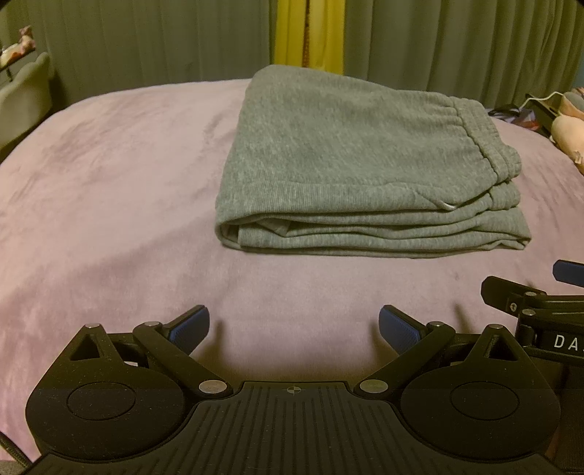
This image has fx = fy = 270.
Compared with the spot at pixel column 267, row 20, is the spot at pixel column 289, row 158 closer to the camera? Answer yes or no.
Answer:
Yes
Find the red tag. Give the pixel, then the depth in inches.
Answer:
I can't find the red tag in this picture.
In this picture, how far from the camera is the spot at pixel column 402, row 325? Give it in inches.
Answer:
4 inches
